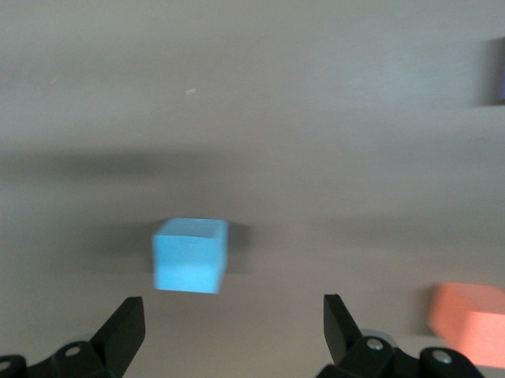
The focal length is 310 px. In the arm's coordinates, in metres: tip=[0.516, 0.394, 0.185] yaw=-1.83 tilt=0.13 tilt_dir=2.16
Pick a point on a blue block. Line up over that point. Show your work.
Blue block: pixel (190, 246)
Where the gripper would land: (257, 208)
Gap right in the picture ~ -0.061 m
Gap up in the picture ~ -0.021 m
Picture right, in the arm's axes = (cos(yaw), sin(yaw)) = (cos(-1.83), sin(-1.83)) = (-0.256, -0.967)
Picture up, in the arm's axes = (-sin(yaw), cos(yaw)) = (0.967, -0.256)
Move = gap right * picture right + gap up * picture up = -0.061 * (-0.256, -0.967) + (-0.021) * (0.967, -0.256) = (-0.005, 0.064) m
New position = tip + move = (0.516, 0.394) + (-0.005, 0.064) = (0.511, 0.458) m
Length of the move = sqrt((-0.005)**2 + 0.064**2) = 0.064 m
Already lined up (within 0.02 m)? 0.064 >= 0.02, so no
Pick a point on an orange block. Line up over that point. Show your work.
Orange block: pixel (467, 314)
Where the gripper would land: (257, 208)
Gap right in the picture ~ 0.213 m
Gap up in the picture ~ -0.097 m
Picture right, in the arm's axes = (cos(yaw), sin(yaw)) = (cos(-1.83), sin(-1.83)) = (-0.256, -0.967)
Picture up, in the arm's axes = (-sin(yaw), cos(yaw)) = (0.967, -0.256)
Move = gap right * picture right + gap up * picture up = 0.213 * (-0.256, -0.967) + (-0.097) * (0.967, -0.256) = (-0.148, -0.181) m
New position = tip + move = (0.516, 0.394) + (-0.148, -0.181) = (0.368, 0.213) m
Length of the move = sqrt((-0.148)**2 + (-0.181)**2) = 0.234 m
Already lined up (within 0.02 m)? 0.234 >= 0.02, so no
